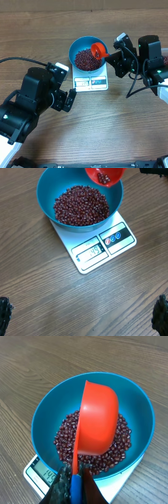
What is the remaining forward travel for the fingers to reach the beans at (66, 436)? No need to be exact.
Around 6 in forward.
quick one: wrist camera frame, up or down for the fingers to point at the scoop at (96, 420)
Up, toward the scoop at (96, 420).
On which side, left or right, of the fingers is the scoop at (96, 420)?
Right!
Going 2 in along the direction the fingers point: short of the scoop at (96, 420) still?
No
